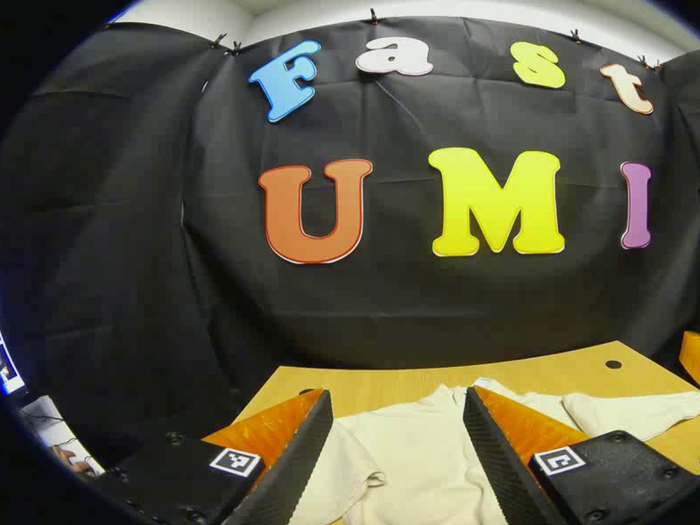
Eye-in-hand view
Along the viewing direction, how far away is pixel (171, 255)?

Pixel (171, 255) has a depth from the camera of 72.6 centimeters.

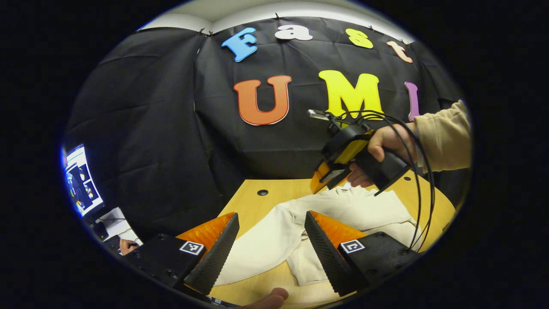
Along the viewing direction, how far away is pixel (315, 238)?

Pixel (315, 238) has a depth from the camera of 10.2 centimeters.

